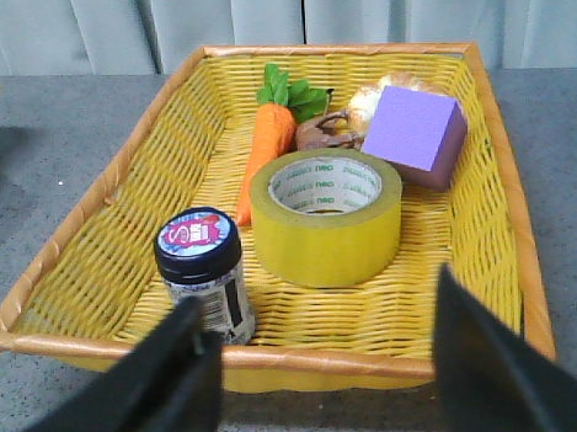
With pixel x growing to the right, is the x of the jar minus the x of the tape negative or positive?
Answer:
negative
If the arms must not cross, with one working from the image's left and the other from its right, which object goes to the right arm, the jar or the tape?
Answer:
the tape
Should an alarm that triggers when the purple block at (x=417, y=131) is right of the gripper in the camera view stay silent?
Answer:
no
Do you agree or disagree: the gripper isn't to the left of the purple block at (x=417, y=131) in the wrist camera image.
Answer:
disagree
